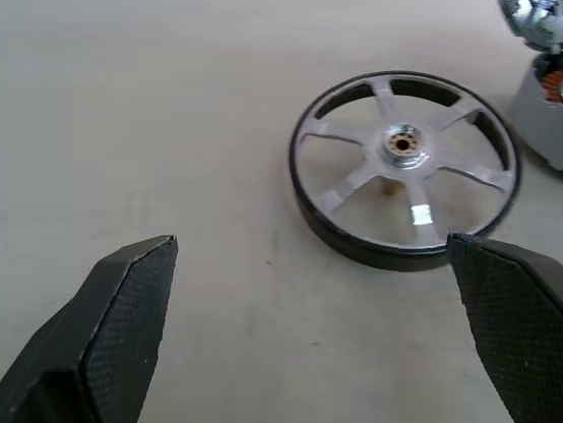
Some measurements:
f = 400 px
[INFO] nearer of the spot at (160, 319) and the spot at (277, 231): the spot at (160, 319)
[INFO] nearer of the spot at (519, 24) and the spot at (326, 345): the spot at (326, 345)
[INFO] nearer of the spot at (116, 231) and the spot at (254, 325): the spot at (254, 325)
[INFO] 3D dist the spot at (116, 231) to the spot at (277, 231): 63 millimeters
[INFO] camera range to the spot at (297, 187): 151 millimeters
